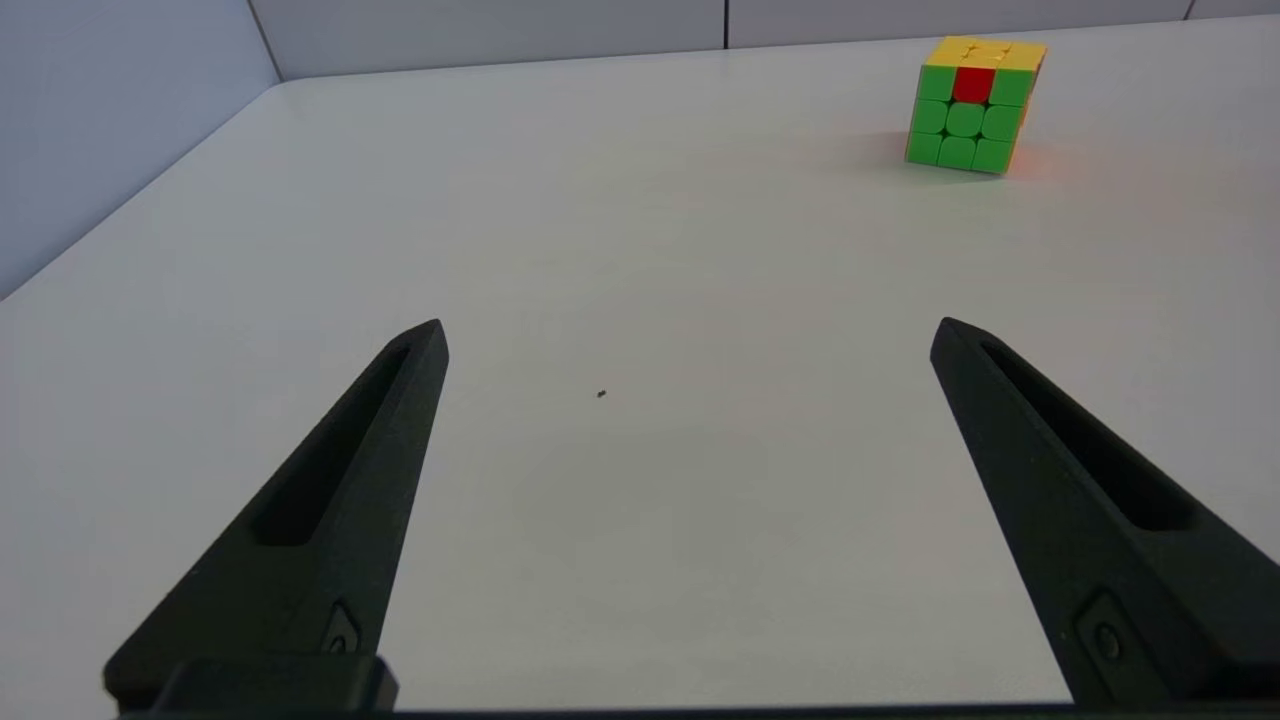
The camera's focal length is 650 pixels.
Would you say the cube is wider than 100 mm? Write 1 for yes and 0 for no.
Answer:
0
